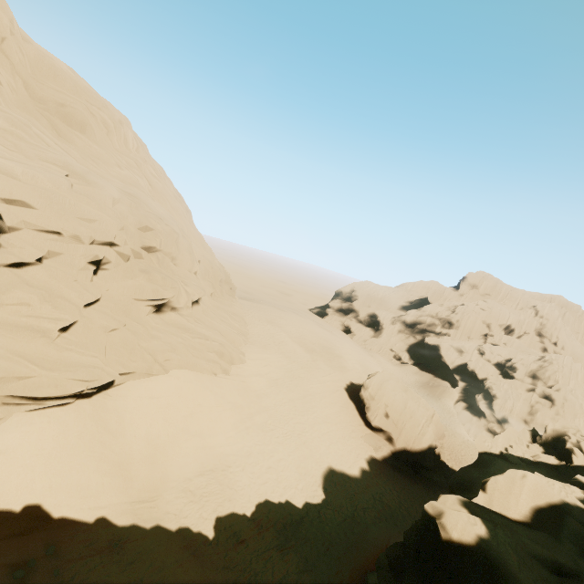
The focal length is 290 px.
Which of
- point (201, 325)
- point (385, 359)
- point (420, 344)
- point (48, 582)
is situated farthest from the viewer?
point (420, 344)

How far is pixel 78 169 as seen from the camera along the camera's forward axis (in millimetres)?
16719

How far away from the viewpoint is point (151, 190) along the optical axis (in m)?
26.7

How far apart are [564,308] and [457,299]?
23.6 metres

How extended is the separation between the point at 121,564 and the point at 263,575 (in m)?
6.62

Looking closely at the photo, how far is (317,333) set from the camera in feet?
163

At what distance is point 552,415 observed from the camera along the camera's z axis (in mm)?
37062

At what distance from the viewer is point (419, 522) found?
26.9 ft

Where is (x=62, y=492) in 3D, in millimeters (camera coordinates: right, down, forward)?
(-9413, 8215, 11977)

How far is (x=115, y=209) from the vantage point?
17578 mm

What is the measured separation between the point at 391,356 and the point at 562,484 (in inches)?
2322

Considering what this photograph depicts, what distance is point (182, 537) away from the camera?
13844mm

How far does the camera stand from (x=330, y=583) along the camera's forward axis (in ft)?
48.5

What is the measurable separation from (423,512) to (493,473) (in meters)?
11.3

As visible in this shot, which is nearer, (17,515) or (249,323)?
(17,515)

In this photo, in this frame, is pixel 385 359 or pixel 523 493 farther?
pixel 385 359

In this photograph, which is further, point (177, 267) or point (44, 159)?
point (177, 267)

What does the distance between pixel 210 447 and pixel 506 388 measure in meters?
44.9

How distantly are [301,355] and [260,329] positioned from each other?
20.9ft

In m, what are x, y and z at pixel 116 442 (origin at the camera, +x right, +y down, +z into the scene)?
(-9.03, 7.71, 15.01)

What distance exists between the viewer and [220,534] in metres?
14.9

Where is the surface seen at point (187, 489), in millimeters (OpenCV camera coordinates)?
(-5798, 10962, 16203)

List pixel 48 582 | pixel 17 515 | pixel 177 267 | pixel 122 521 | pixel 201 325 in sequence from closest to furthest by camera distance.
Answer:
pixel 48 582
pixel 17 515
pixel 122 521
pixel 177 267
pixel 201 325
